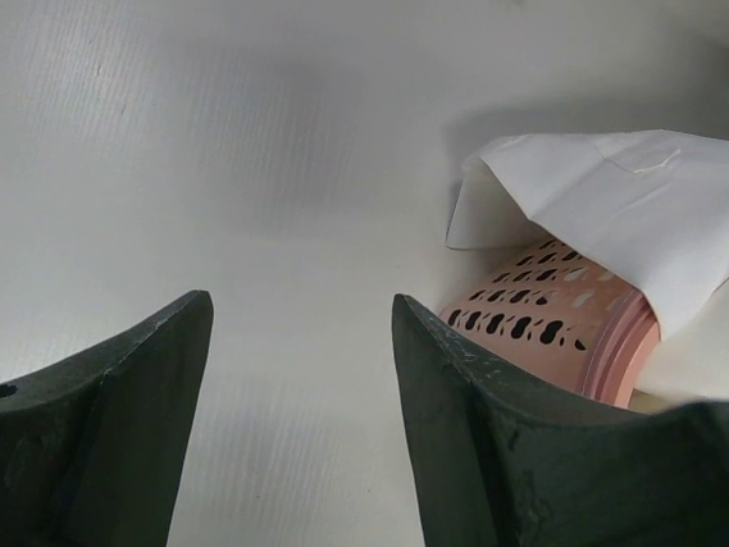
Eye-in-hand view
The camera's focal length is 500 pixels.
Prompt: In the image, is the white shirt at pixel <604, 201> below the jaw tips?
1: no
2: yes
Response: 1

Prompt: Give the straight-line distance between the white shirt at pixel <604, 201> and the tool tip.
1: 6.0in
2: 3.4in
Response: 1

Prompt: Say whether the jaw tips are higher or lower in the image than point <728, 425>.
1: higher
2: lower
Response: 1

